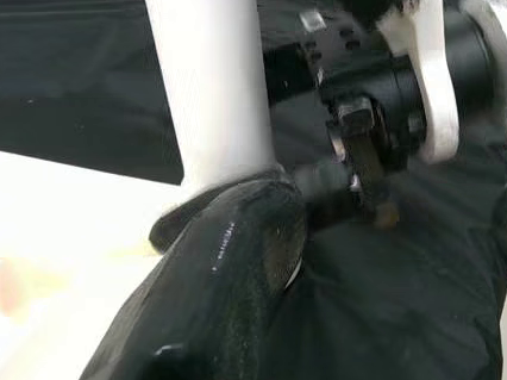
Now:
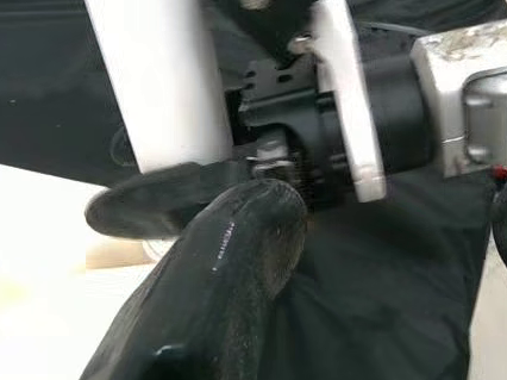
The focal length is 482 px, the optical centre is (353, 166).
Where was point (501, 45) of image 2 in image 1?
moved
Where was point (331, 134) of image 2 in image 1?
moved
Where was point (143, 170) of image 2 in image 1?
moved
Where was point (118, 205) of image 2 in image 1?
moved
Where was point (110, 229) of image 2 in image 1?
moved
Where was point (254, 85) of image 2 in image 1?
moved
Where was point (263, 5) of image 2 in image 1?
moved
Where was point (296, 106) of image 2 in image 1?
moved
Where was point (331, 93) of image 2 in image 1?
moved
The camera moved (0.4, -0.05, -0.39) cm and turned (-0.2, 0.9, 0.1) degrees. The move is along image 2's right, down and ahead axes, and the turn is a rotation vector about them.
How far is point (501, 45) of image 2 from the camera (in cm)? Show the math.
Match in image 1: it moved, so can't triangulate
Estimated depth ≈ 17.9 cm
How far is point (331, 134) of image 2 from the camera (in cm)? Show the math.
Match in image 1: it moved, so can't triangulate
Estimated depth ≈ 17.1 cm
